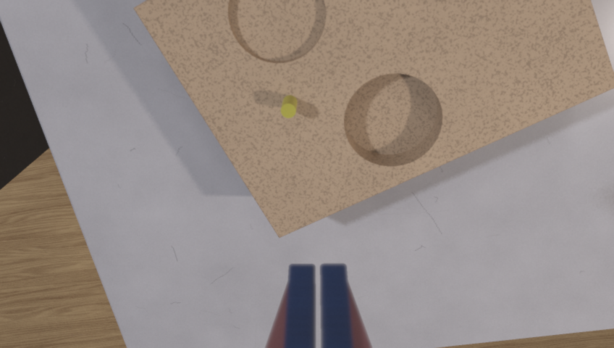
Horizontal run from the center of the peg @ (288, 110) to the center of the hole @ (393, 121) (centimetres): 4.6
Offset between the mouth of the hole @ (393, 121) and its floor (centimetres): 1.4
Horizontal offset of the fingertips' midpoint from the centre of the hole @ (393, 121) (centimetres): 3.5
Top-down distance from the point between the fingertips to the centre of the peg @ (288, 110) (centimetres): 1.6
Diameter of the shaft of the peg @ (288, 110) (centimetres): 0.6
